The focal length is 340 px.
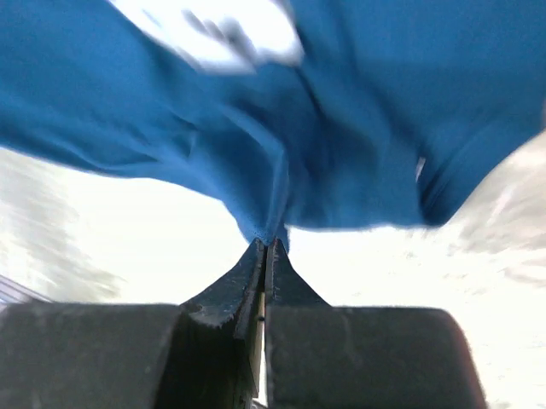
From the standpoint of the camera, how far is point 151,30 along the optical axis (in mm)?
275

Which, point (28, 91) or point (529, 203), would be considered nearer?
point (529, 203)

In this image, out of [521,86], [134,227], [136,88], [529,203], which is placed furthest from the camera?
[134,227]

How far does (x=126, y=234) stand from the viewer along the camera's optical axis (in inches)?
16.91

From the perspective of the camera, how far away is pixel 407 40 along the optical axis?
219 millimetres

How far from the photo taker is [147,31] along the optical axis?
10.92 inches

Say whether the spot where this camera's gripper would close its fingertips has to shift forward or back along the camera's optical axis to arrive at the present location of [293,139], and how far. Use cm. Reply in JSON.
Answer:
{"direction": "forward", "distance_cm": 11.7}

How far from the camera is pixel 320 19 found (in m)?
0.230

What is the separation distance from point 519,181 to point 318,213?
145 mm

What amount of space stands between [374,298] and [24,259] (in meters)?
0.604

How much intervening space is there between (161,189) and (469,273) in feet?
1.015

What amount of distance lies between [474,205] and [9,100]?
44.3 cm

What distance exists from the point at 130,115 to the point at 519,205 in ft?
1.106

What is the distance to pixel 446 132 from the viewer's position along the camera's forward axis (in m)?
0.230

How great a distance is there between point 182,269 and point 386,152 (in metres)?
0.284

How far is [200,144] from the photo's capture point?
294mm

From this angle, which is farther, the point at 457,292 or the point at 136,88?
the point at 136,88

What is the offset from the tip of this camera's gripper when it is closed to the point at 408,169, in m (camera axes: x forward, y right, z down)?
(0.088, 0.096, -0.042)

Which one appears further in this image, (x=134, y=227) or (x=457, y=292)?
(x=134, y=227)

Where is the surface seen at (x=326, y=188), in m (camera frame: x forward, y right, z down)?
(0.274, 0.038, -0.011)

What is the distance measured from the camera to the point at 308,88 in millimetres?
256

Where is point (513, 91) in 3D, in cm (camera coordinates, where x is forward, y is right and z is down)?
(20.8, 14.6, -7.0)

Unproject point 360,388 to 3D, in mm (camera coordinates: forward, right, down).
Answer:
(29, 7, 16)

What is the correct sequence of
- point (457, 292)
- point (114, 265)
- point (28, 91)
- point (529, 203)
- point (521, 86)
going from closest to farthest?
point (521, 86) < point (529, 203) < point (457, 292) < point (28, 91) < point (114, 265)

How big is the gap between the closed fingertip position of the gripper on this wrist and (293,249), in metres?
0.180

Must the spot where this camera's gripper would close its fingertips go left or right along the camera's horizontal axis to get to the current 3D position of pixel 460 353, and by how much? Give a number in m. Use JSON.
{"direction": "right", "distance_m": 0.022}

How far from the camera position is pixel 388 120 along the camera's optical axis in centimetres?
24.0
